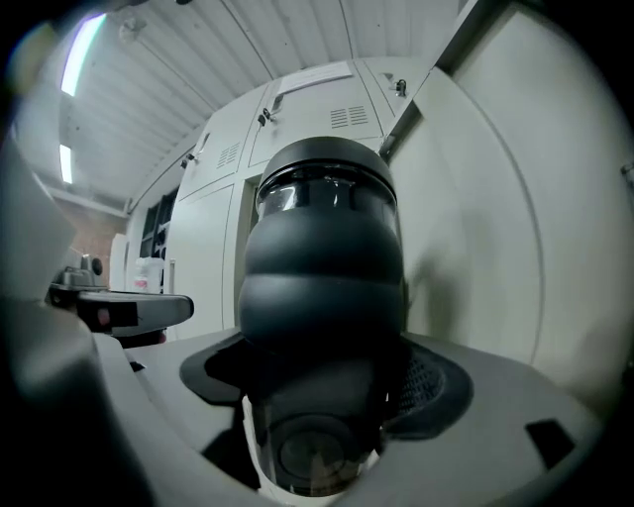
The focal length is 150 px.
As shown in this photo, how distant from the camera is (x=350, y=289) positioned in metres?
0.07

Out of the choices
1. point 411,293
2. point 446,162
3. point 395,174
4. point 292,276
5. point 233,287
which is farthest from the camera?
point 233,287

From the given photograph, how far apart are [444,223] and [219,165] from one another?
45.8 centimetres

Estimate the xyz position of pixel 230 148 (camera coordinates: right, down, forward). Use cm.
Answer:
(-23.2, -27.6, 30.6)

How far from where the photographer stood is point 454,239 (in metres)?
0.10

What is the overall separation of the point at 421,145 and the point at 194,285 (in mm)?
454

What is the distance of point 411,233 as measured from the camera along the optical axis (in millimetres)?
157

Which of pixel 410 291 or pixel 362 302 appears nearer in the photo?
pixel 362 302

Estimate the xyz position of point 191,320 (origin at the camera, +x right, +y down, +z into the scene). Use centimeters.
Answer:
(-29.5, 15.3, 26.5)

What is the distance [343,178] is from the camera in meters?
0.08

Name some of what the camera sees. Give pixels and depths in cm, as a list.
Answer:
- bottle [324,297]: 6.4 cm

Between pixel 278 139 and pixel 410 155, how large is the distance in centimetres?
25.6

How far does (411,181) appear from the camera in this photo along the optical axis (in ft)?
0.49

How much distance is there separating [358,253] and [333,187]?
39 mm

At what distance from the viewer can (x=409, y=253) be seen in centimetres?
16.1

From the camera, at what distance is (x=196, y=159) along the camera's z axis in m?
0.36

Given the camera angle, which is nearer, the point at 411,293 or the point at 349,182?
the point at 349,182

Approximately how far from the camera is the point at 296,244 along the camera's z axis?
6.9cm
